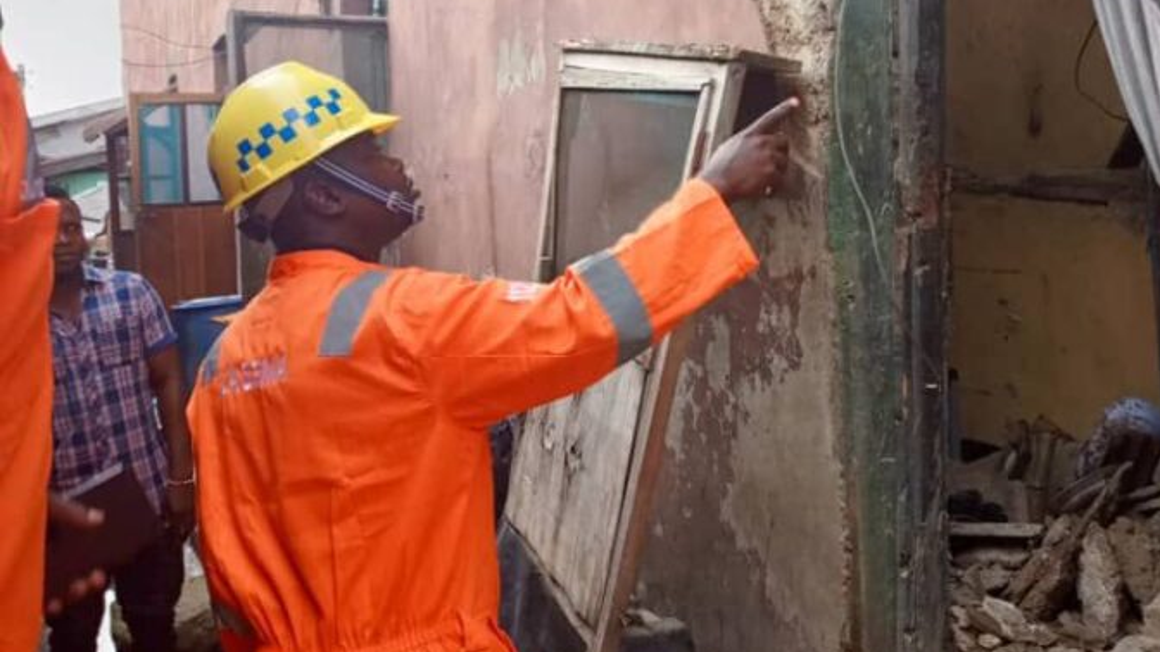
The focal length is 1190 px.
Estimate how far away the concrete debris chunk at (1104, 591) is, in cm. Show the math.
Endpoints: (1089, 528), (1109, 643)
Physical span ≈ 31.0 cm
Span in the image = √((1109 − 1089)² + (643 − 528)²) = 117 px
Distance = focal length × physical span ÷ span in the image = 1190 × 31.0 ÷ 117 = 315.3 cm
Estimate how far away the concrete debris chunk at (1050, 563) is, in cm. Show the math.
Endpoints: (1080, 520), (1017, 609)
Physical span ≈ 29.7 cm
Span in the image = √((1080 − 1017)² + (609 − 520)²) = 109 px
Distance = focal length × physical span ÷ span in the image = 1190 × 29.7 ÷ 109 = 324.2 cm
